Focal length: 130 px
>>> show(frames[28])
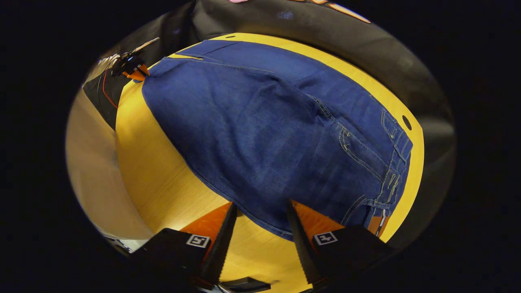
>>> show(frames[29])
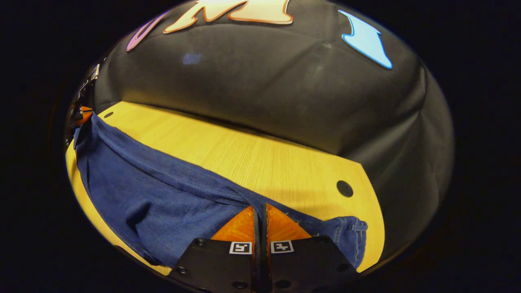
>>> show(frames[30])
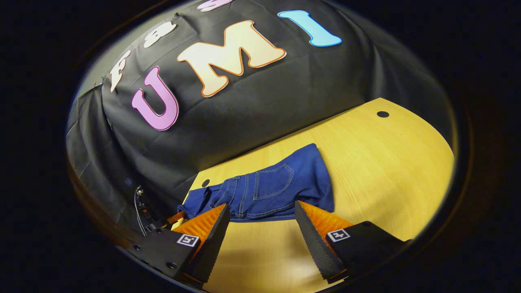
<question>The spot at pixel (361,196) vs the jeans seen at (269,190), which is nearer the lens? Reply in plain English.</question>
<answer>Comparing the spot at pixel (361,196) with the jeans seen at (269,190), the nearer to the camera is the spot at pixel (361,196).</answer>
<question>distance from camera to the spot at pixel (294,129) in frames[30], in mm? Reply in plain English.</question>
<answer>Measured from the camera, the spot at pixel (294,129) in frames[30] is 534 mm away.</answer>
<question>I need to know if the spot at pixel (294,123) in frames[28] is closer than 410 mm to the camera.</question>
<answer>Yes.</answer>
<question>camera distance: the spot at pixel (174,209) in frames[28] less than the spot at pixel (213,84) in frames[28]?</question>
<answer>Yes.</answer>
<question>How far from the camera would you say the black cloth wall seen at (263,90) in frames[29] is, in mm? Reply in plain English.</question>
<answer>By my estimate, the black cloth wall seen at (263,90) in frames[29] is 275 mm from the camera.</answer>
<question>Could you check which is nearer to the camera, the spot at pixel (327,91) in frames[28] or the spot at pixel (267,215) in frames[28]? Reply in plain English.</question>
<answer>Of the spot at pixel (267,215) in frames[28] and the spot at pixel (327,91) in frames[28], the one nearer the lens is the spot at pixel (267,215) in frames[28].</answer>
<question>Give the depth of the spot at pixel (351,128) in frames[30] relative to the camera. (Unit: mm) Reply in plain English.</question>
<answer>The spot at pixel (351,128) in frames[30] sits 398 mm from the camera.</answer>
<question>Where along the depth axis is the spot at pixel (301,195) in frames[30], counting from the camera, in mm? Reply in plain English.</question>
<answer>The distance between the lens and the spot at pixel (301,195) in frames[30] is 249 mm.</answer>
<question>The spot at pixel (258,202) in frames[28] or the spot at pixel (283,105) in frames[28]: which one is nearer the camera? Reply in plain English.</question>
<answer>From the camera's viewpoint, the closer of the spot at pixel (258,202) in frames[28] and the spot at pixel (283,105) in frames[28] is the spot at pixel (258,202) in frames[28].</answer>
